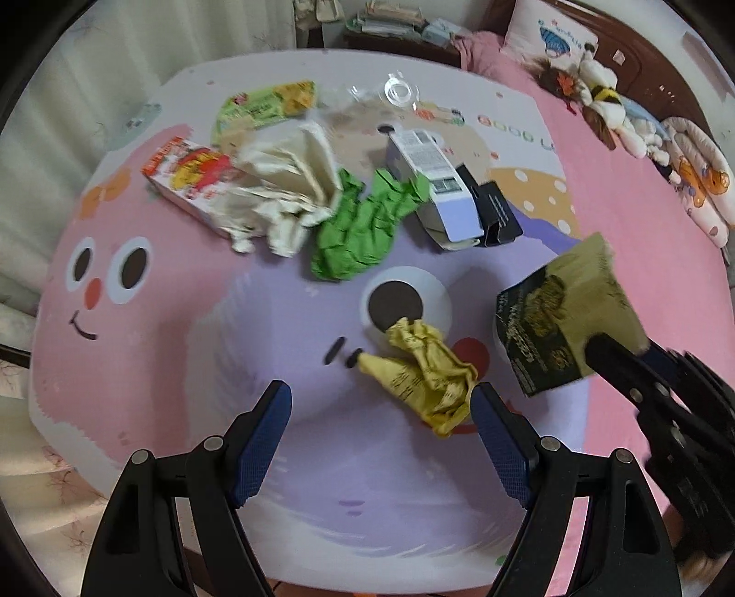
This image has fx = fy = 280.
Give the depth of the crumpled yellow wrapper at (422, 372) relative to the camera. -> 0.154 m.
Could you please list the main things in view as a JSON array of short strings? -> ["table with cartoon faces", "crumpled wrappers", "small boxes", "bed", "soft toys", "pillow", "curtain", "gripper"]
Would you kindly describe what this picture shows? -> A gripper reaches over a table printed with cartoon faces and scattered with crumpled wrappers and small boxes, beside a bed and a curtain.
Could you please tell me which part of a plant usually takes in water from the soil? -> The roots usually take in water from the soil.
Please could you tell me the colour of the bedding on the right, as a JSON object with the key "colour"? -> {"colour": "pink"}
How far is the white carton at (436, 184) from me, looking through this camera? -> 0.188 m.
